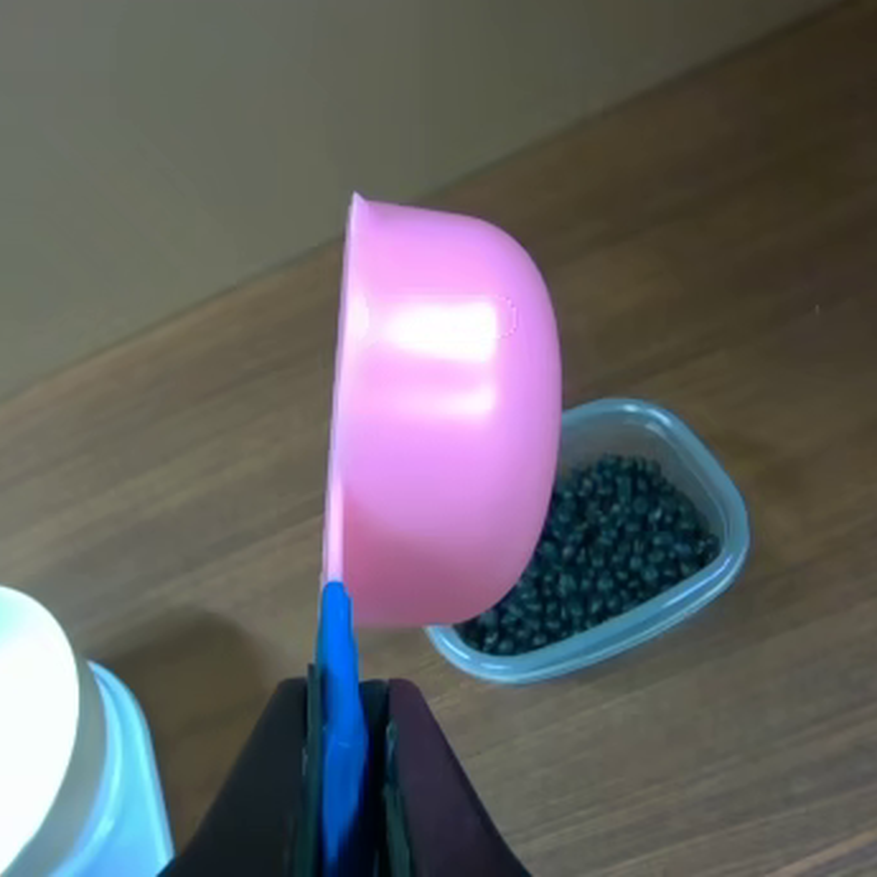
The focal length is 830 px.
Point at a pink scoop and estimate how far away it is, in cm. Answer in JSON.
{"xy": [441, 420], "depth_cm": 10.7}
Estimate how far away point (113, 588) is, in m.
0.544
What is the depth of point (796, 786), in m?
0.376
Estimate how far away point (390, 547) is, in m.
0.109
